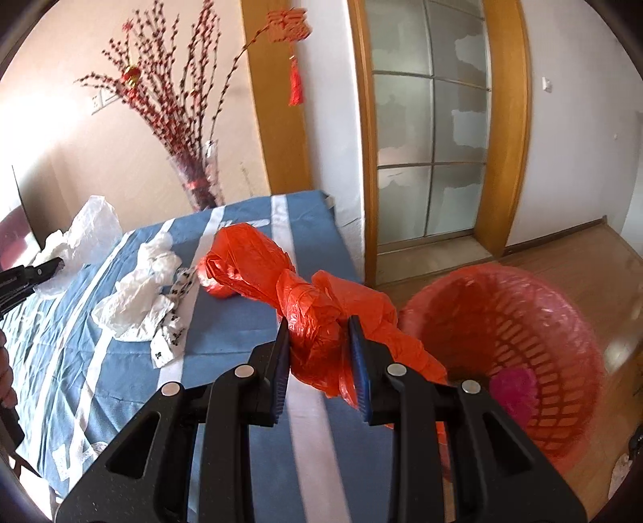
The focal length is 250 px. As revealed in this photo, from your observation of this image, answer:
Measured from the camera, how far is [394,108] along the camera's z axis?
3.333 ft

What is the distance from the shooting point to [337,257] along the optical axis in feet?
1.048

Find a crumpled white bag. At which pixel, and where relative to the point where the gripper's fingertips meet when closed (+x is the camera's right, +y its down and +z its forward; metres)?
[141,294], offset (-0.218, 0.002, 0.111)

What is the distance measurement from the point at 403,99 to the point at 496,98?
0.638 metres

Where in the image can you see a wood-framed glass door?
(430, 133)

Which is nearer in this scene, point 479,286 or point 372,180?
point 479,286

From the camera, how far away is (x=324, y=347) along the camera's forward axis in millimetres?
98

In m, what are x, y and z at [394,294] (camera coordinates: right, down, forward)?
(0.387, 0.170, 1.264)

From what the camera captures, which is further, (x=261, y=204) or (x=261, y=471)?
(x=261, y=204)

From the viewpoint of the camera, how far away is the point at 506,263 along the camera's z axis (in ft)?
4.334

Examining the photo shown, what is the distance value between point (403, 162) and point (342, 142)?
0.529 metres

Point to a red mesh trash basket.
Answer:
[523,322]

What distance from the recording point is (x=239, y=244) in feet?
0.411

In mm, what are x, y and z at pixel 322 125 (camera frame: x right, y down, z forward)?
(6, -477, 778)

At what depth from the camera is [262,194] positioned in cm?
89.2

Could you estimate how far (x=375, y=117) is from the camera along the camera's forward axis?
2.530 feet

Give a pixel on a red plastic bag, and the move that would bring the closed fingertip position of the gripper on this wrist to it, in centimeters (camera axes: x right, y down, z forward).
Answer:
[318, 310], offset (-0.2, -1.7, -2.7)

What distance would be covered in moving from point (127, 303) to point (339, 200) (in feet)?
2.791

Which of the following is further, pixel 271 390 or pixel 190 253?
pixel 190 253

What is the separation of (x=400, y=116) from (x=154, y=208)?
1211mm

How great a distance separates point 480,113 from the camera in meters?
1.057
